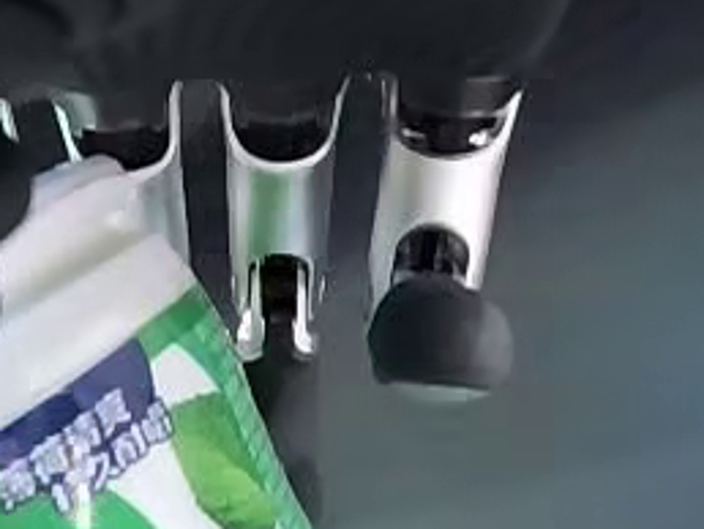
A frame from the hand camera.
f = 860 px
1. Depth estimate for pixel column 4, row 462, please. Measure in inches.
Somewhere near 3.3in.
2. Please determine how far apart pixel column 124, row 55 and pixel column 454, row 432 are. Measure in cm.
I get 40.5cm.
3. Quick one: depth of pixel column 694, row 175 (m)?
0.412m from the camera.
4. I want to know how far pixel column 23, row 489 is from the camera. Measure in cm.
It's roughly 8.4cm from the lens.
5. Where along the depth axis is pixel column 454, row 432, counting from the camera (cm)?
Pixel column 454, row 432 sits about 45.9cm away.
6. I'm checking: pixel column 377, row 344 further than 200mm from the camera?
no
